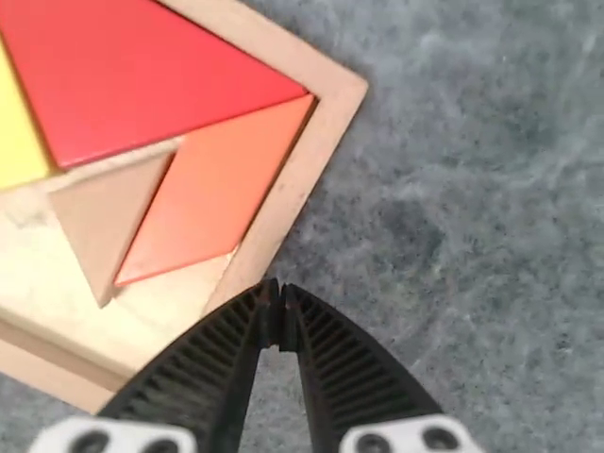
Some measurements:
1. Along the viewing direction, how far away is pixel (141,99)?
1: 112 millimetres
2: 52 millimetres
1
2. Please determine how far apart pixel (251,353) and pixel (141,99) are.
1: 71 millimetres
2: 33 millimetres
1
3. What distance separates pixel (348,122) from pixel (254,413)?
1: 96 millimetres
2: 63 millimetres
3: 145 millimetres
1
4. What's the distance from my viewpoint to pixel (251,353)?
1: 106 millimetres
2: 50 millimetres
3: 23 millimetres
4: 226 millimetres
1
5. Need the closer of pixel (348,122) and pixel (254,413) to the camera.
1: pixel (348,122)
2: pixel (254,413)
1
6. How far from the camera would you say pixel (565,17) is?
1: 909 millimetres
2: 238 millimetres
3: 465 millimetres
4: 121 millimetres
4
7. how about pixel (26,162), is it farther than 52 millimetres from the camera
1: No
2: Yes
2
